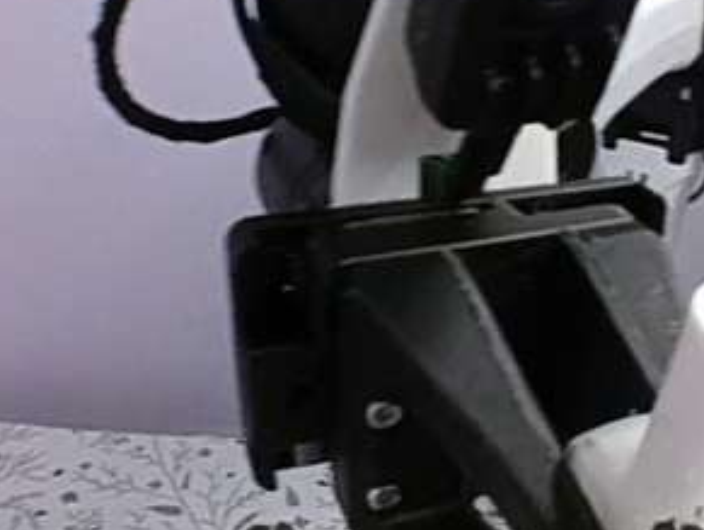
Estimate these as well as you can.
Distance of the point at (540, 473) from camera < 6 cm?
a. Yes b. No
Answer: b.
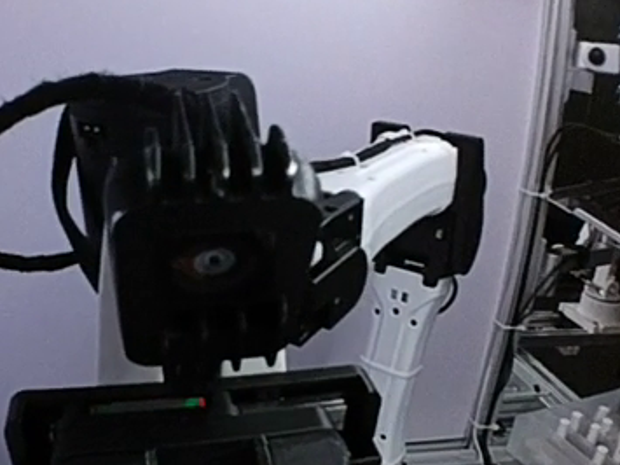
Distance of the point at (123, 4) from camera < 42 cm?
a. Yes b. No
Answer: b.
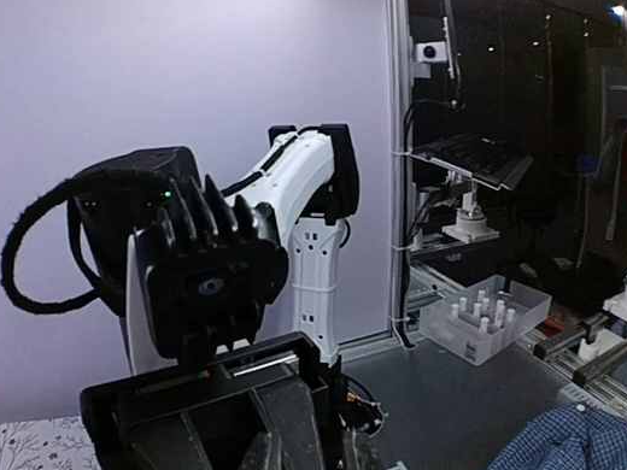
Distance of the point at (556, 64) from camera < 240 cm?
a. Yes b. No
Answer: b.
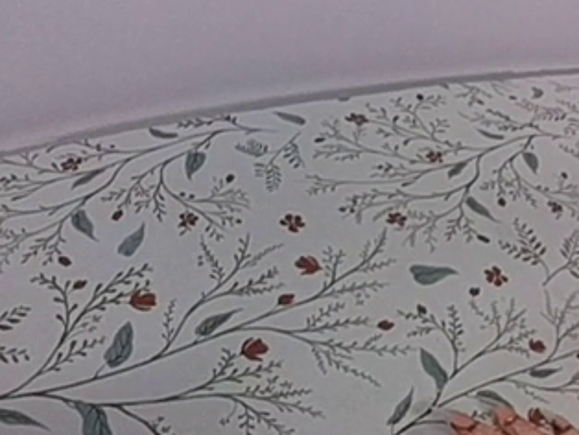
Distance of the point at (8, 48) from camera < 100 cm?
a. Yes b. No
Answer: a.
